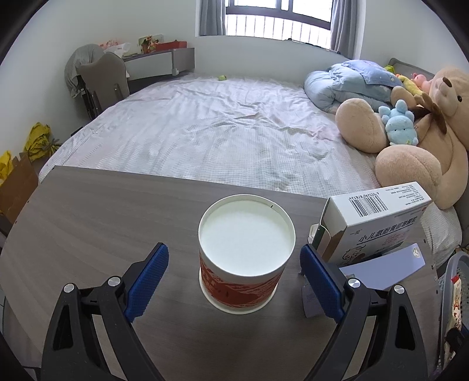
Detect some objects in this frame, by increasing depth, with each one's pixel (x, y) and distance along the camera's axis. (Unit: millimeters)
- red and white paper cup: [247, 242], 98 mm
- cardboard box: [353, 228], 99 mm
- bed: [269, 134], 531 mm
- blue folded quilt: [327, 90], 728 mm

